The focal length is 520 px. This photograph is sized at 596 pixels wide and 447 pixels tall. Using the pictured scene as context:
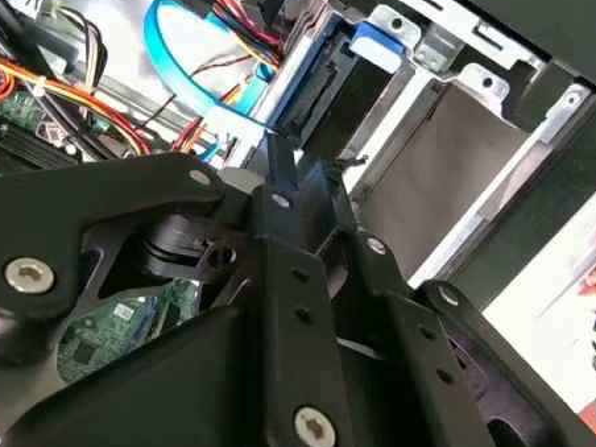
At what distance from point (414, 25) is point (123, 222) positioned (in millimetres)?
117

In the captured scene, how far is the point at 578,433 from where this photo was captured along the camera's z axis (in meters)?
0.094

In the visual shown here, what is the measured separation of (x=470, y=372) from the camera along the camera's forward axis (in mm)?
108

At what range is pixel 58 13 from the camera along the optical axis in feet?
0.882

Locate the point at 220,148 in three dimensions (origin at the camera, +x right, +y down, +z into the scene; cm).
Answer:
(-4.0, -3.9, 26.7)

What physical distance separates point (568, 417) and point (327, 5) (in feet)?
0.474

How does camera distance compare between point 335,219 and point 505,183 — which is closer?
point 335,219

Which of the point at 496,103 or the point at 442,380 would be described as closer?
the point at 442,380

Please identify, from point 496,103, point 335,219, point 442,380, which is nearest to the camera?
point 442,380

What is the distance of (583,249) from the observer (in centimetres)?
38.7

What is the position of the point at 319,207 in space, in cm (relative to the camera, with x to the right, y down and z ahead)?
(0.6, -0.4, 14.2)

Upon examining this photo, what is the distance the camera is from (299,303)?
85 millimetres

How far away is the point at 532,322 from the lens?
416 millimetres

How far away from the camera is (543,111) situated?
167 mm

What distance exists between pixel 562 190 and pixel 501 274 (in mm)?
35

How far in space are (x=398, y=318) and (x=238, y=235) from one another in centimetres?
3.7

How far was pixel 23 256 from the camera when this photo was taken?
69mm

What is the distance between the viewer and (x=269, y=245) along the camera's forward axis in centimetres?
9.6

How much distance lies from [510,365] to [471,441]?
0.115 feet

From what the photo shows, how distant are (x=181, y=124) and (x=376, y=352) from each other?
27.6 cm

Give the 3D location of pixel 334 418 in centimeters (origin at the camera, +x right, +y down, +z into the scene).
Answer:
(0.4, 2.5, 6.8)

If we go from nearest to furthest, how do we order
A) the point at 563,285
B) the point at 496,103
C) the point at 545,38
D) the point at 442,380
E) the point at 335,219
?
the point at 442,380 < the point at 335,219 < the point at 545,38 < the point at 496,103 < the point at 563,285
